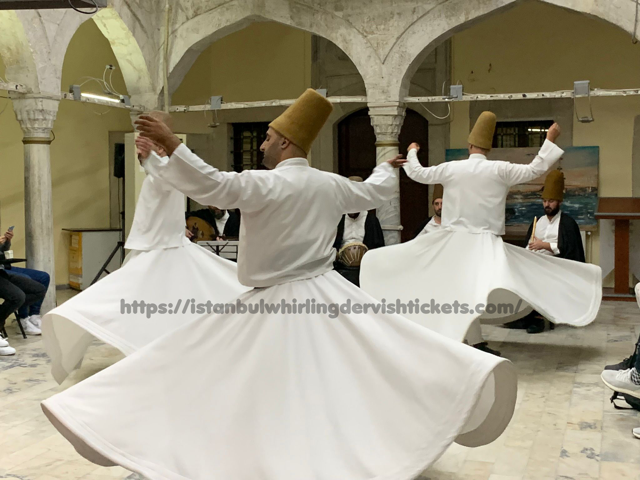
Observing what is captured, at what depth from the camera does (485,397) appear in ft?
9.61

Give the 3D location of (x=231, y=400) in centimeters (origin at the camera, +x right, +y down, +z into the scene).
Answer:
(-34, 61, 284)

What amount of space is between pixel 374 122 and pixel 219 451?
22.3ft

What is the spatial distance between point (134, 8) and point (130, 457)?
7.54 metres

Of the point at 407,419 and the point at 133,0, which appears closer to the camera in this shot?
the point at 407,419

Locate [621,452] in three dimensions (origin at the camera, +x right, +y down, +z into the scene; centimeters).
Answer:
(152, 107, 379)

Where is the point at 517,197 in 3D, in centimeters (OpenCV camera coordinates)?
(278, -61, 1056)

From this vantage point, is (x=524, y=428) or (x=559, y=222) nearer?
(x=524, y=428)

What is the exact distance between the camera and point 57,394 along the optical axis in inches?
110

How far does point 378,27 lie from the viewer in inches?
353

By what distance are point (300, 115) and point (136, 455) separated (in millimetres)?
1496

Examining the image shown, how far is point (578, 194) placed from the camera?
10344 millimetres

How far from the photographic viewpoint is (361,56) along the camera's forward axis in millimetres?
9047

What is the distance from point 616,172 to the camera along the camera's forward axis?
10.3 m

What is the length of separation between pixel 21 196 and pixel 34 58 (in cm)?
283

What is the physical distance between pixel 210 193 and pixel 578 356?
4404mm

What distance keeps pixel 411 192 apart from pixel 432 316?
6294 mm

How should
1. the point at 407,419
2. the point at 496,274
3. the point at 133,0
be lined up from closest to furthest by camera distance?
1. the point at 407,419
2. the point at 496,274
3. the point at 133,0

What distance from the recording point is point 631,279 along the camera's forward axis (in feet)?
33.9

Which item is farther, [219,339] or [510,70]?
[510,70]

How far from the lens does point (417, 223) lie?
11578 millimetres

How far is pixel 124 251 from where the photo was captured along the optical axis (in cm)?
1112

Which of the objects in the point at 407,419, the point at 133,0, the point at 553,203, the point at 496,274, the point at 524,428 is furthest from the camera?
the point at 133,0
